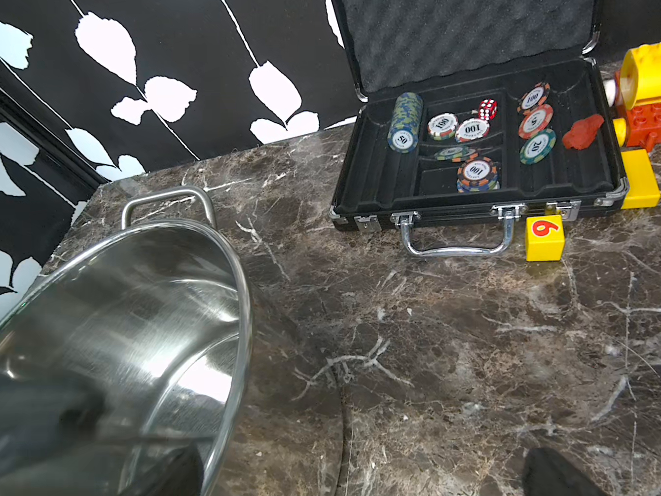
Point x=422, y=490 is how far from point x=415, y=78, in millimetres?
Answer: 440 millimetres.
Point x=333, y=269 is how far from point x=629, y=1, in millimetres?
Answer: 452 millimetres.
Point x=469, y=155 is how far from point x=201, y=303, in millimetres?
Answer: 315 millimetres.
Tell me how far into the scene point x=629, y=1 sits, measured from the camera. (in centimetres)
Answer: 37.7 centimetres.
